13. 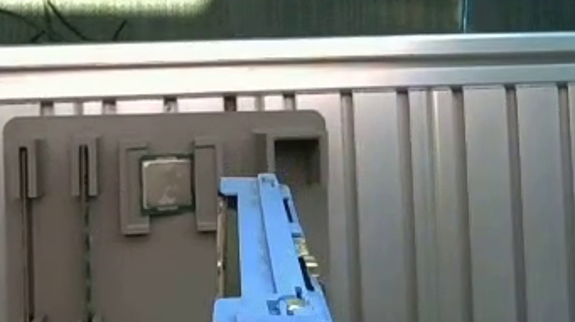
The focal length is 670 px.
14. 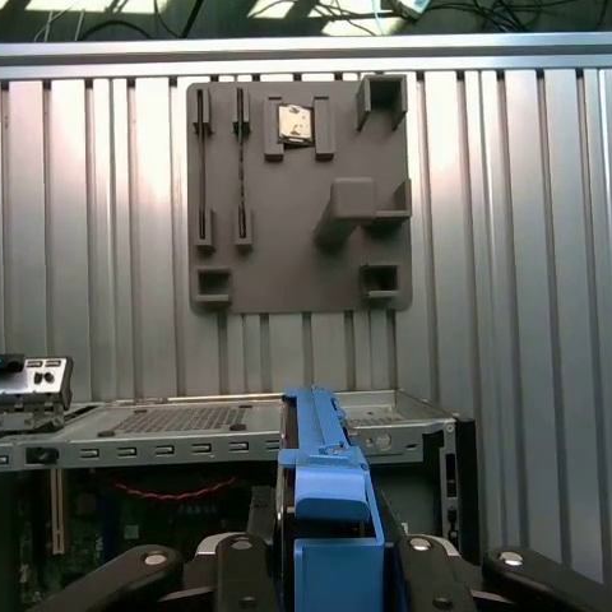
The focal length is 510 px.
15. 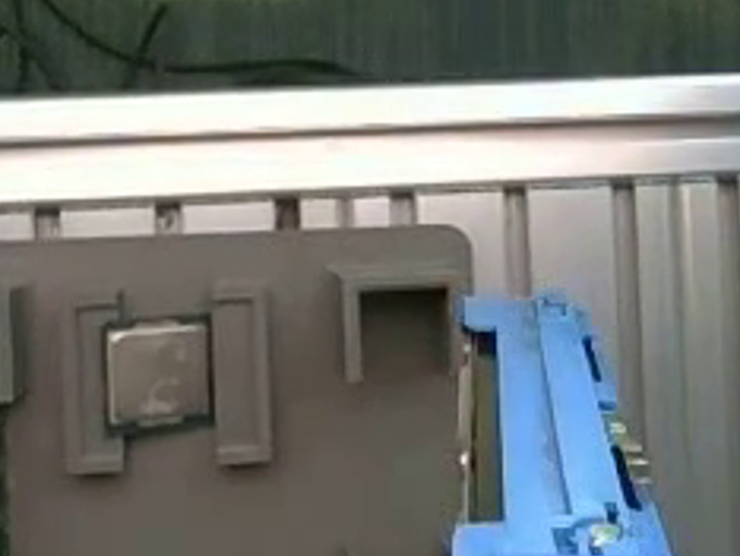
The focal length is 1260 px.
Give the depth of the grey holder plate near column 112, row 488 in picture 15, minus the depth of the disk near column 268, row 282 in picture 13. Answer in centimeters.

24.9 centimetres

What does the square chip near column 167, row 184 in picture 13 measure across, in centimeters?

3.1 centimetres

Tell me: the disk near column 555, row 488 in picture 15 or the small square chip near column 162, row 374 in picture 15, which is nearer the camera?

The disk

